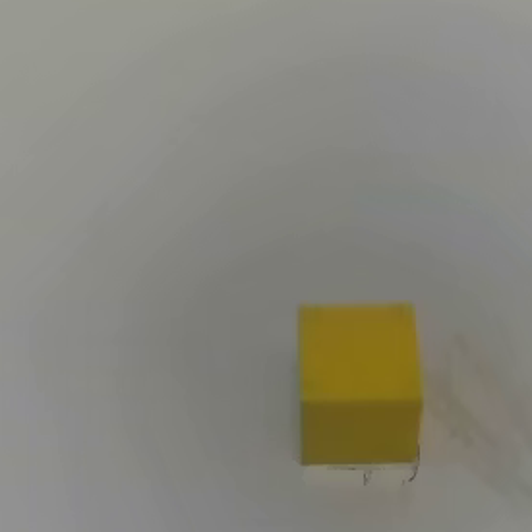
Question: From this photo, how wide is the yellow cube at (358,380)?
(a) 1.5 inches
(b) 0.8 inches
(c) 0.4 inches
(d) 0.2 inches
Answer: a

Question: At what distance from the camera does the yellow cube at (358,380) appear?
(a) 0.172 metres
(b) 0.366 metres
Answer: b

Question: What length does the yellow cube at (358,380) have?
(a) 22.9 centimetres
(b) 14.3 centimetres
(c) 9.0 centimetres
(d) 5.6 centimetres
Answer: d

